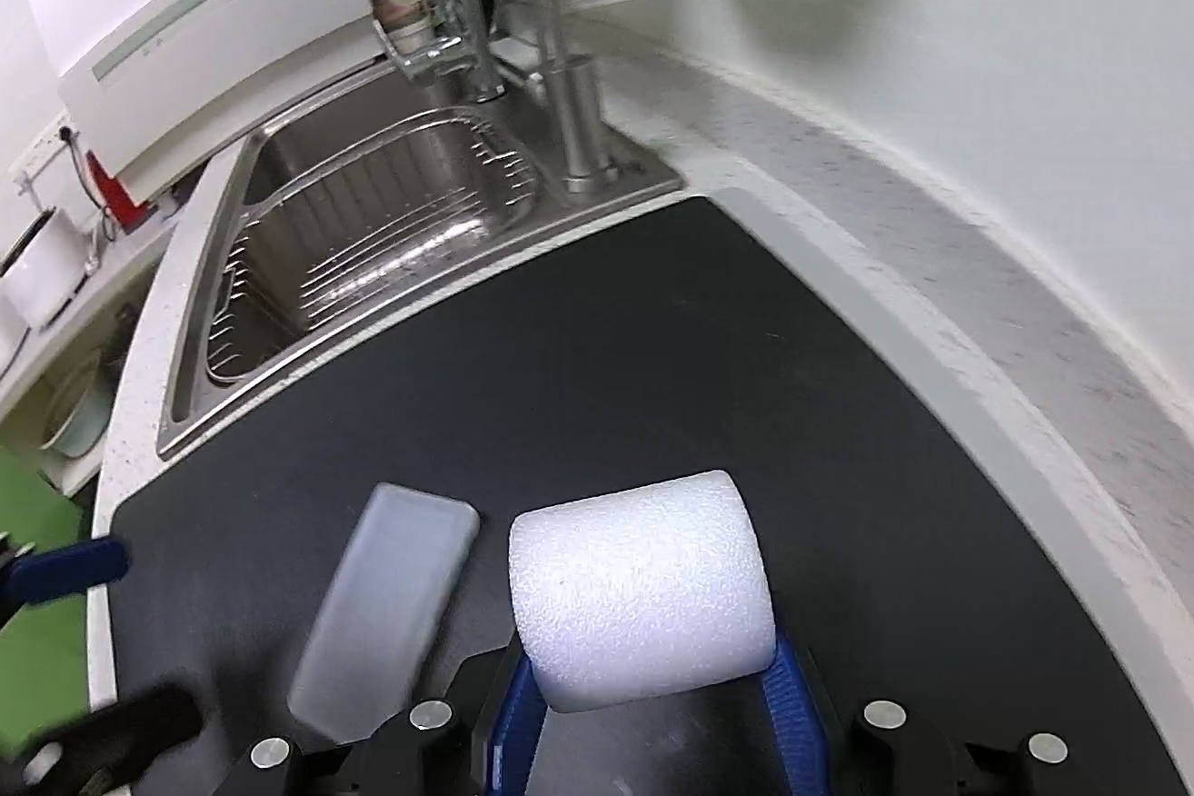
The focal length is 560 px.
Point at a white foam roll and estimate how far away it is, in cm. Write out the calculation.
Location: (641, 592)
Edge pixels: (516, 621), (762, 566)
Size in pixels = sqrt((762 - 516)**2 + (621 - 566)**2) = 252 px
Physical size ~ 4.6 cm
Depth = focal length * physical size / size in pixels = 560 * 4.6 / 252 = 10.2 cm
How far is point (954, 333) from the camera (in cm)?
24.3
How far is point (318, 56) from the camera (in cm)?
59.8
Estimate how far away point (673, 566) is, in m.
0.099
